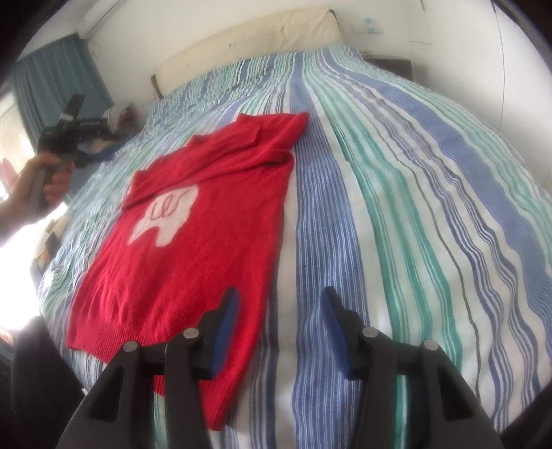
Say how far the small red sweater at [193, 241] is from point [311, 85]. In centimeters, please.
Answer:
~57.6 cm
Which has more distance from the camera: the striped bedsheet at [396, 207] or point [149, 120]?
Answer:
point [149, 120]
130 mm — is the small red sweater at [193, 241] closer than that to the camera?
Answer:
no
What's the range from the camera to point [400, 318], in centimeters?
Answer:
~11.6 cm
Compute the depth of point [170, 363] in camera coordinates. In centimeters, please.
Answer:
~5.8 cm
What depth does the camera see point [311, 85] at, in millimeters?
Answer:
~510 mm
